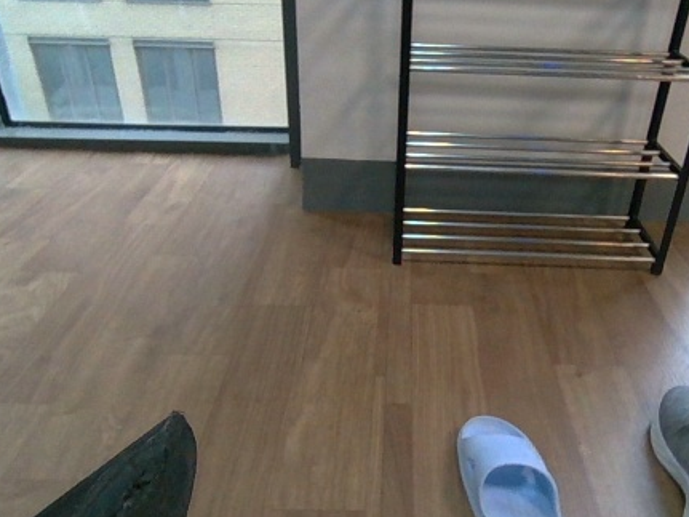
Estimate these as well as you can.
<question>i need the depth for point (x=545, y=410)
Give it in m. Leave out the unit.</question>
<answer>0.819</answer>
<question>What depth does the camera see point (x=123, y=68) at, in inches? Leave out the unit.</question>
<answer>74.2</answer>
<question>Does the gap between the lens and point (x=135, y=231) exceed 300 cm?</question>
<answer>no</answer>
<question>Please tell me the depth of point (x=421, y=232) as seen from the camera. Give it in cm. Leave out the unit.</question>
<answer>130.9</answer>
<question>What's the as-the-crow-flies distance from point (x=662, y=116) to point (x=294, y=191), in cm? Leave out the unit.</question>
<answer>80.6</answer>
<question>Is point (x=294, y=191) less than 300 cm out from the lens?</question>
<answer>yes</answer>
